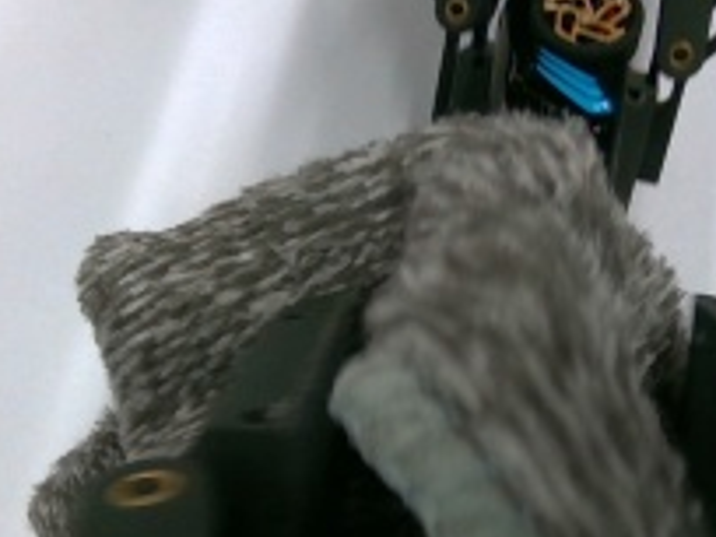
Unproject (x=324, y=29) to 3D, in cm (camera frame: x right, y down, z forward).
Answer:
(-0.9, -6.9, 22.8)

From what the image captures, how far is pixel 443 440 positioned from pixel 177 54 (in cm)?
18.3

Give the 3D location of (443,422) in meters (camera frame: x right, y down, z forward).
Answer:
(0.008, 0.015, 0.073)

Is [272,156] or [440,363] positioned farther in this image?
[272,156]

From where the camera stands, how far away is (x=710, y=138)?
0.20 meters

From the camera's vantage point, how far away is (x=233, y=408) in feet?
0.25

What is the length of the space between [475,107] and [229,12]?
10.0cm

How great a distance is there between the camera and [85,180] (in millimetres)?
213

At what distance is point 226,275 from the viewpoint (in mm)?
117

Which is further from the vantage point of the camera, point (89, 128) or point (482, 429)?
point (89, 128)

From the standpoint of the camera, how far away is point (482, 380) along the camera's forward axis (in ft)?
0.24

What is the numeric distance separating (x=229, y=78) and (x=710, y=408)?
17.2 cm

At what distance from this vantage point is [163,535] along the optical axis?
63 mm

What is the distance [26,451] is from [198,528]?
13.7 cm

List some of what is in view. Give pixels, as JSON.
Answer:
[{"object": "fabric", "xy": [500, 282]}]

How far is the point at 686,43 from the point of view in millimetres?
149

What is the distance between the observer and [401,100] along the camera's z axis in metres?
0.21

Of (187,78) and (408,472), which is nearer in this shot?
(408,472)
